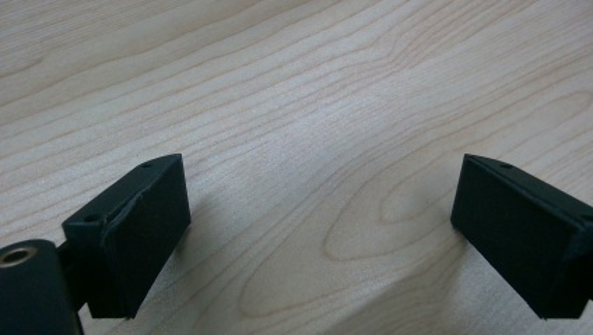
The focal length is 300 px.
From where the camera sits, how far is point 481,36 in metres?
0.150

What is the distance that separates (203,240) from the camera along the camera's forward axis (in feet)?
0.346

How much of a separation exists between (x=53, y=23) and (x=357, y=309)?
191mm

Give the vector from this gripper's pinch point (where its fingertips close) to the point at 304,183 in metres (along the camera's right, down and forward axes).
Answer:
(-0.007, -0.002, 0.001)

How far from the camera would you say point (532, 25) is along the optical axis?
0.153 meters

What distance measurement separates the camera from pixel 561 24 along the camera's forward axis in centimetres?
15.4

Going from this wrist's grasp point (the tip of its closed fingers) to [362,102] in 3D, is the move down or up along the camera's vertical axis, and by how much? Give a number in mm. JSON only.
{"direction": "up", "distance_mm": 36}

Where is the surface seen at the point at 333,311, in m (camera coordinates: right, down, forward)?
(0.012, 0.046, 0.096)

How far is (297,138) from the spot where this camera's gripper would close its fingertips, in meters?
0.023

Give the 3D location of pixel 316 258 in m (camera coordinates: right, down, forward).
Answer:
(0.007, 0.031, 0.103)

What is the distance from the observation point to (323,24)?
0.152 meters

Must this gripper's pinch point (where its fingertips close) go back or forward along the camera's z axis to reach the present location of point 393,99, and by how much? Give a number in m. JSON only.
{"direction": "forward", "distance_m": 0.019}

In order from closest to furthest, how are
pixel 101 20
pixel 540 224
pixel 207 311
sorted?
pixel 540 224, pixel 207 311, pixel 101 20

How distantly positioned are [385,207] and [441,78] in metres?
0.070

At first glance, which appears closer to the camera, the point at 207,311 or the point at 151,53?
the point at 207,311

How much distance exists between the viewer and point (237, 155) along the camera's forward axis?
0.120 metres

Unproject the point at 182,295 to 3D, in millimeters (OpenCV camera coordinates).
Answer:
(-37, 41, 98)

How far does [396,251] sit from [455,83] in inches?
3.29

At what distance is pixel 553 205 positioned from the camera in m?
0.063

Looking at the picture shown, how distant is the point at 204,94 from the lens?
132 mm

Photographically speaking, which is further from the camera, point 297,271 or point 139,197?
point 297,271

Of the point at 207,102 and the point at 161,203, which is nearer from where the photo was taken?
the point at 161,203

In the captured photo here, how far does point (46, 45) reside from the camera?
0.144 meters

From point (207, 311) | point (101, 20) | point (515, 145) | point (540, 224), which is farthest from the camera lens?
point (101, 20)

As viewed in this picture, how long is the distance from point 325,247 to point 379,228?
0.021m

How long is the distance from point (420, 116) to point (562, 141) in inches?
2.29

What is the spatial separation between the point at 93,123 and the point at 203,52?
0.188ft
